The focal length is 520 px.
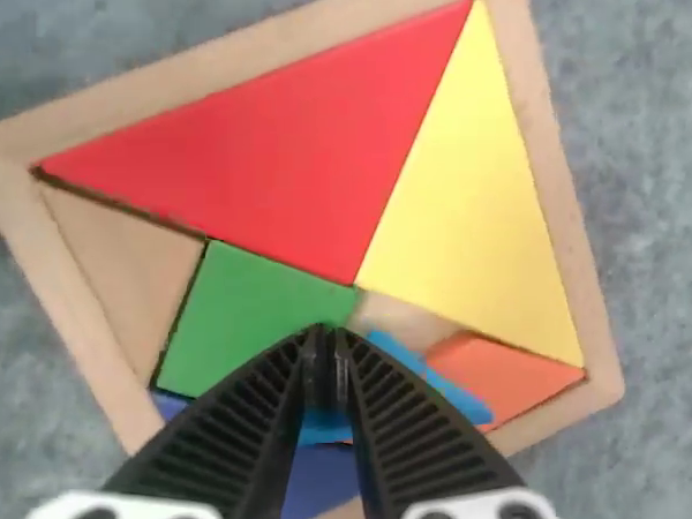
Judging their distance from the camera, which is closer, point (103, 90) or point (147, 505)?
point (147, 505)

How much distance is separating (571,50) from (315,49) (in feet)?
0.213

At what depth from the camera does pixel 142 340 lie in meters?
0.118

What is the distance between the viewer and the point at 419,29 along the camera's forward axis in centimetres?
11.4

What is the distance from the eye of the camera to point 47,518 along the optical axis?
0.070 meters

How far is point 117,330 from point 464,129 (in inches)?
3.55

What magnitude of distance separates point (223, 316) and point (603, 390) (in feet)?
0.342

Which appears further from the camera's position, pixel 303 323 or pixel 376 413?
pixel 303 323

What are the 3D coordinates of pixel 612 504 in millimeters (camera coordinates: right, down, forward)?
(83, 76, 164)

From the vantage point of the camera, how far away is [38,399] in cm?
12.3

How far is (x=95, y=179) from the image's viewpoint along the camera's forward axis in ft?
0.357

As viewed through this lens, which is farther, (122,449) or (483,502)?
(122,449)

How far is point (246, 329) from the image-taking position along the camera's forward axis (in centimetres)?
12.2

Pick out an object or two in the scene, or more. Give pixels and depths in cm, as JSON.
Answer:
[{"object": "orange triangle", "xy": [510, 373], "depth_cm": 13.9}, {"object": "green square", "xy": [243, 326], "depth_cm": 12.2}, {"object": "large yellow triangle", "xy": [468, 224], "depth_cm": 12.6}, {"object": "large red triangle", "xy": [272, 156], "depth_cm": 11.4}, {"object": "square wooden tray", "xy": [566, 230], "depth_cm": 13.2}]

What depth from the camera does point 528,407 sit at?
0.142m

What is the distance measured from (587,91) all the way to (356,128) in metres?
0.062

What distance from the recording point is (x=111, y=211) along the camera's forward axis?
11.1 centimetres

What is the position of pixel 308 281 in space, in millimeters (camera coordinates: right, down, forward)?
(-9, 5, 122)
